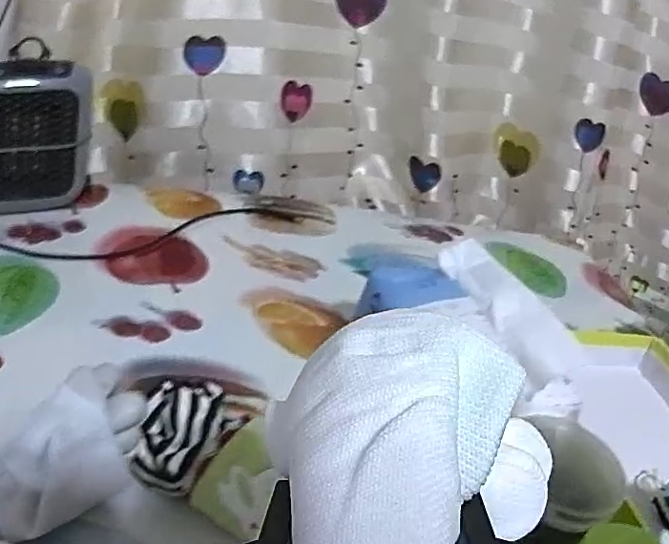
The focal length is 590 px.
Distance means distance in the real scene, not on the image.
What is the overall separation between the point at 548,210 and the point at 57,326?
662 millimetres

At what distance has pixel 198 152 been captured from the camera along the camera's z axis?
25.74 inches

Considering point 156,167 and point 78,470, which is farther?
point 156,167

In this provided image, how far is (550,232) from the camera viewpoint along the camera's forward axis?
2.613ft

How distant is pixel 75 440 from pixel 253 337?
7.01 inches

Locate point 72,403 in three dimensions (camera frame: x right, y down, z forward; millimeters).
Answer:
(-118, 56, 241)

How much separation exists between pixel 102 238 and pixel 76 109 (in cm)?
11.4

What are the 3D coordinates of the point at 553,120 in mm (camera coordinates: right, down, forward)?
(285, -207, 726)

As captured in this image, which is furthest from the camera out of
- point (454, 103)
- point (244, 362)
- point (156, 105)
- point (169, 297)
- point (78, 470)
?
point (454, 103)

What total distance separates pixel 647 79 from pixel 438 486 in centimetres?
84.6

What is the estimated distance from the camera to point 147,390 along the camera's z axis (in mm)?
326

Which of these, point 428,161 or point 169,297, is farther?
point 428,161

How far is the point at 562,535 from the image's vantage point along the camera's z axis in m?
0.23

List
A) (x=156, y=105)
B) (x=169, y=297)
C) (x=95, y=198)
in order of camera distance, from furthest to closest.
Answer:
(x=156, y=105) → (x=95, y=198) → (x=169, y=297)

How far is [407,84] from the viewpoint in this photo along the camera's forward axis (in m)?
0.70

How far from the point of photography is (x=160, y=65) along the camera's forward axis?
0.60 metres

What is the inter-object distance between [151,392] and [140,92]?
0.41 metres

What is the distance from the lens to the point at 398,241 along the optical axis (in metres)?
0.57

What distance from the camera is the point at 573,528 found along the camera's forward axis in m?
0.23

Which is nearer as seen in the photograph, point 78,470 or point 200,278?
point 78,470

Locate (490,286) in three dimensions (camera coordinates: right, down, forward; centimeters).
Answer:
(9.6, 0.8, 35.4)

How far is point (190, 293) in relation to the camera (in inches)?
16.65

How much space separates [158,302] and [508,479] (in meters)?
0.33
